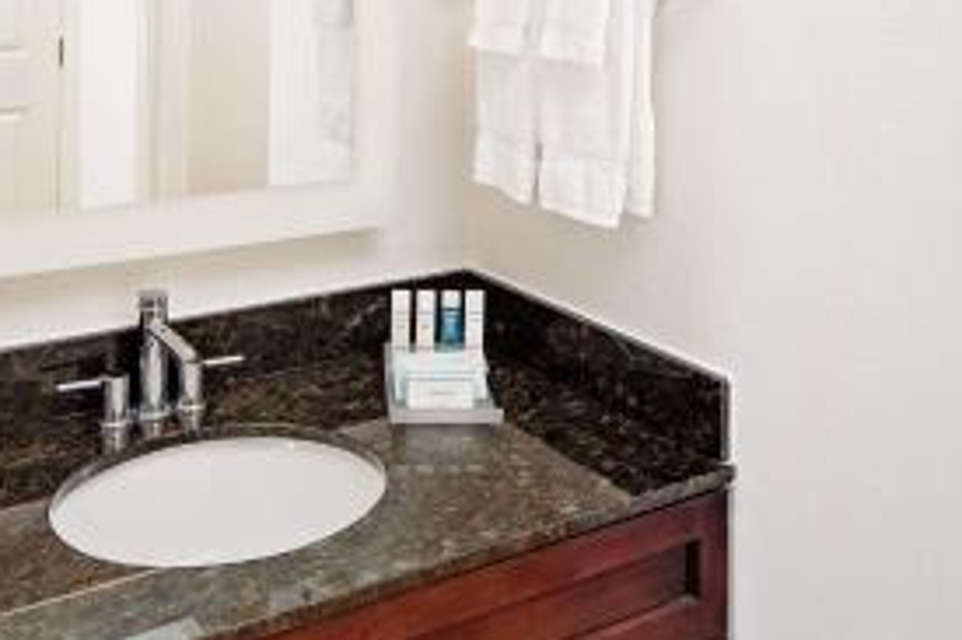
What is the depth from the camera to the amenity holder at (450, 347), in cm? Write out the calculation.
Opposite edges: (444, 288), (444, 424)
Actual span parallel to the image plane ≈ 17.2 cm
Apparent span = 424 - 288 = 136 px
Focal length ≈ 1250 px
Depth = focal length * actual span / apparent span = 1250 * 17.2 / 136 = 158.1 cm
